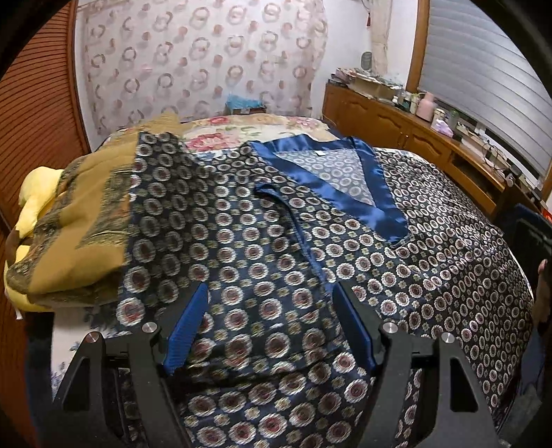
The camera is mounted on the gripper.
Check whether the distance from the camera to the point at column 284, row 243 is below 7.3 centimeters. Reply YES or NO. NO
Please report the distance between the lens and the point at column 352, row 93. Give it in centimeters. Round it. 162 centimeters
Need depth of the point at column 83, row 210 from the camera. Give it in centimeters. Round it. 13 centimeters
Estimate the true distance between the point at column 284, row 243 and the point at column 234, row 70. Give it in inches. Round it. 77 inches
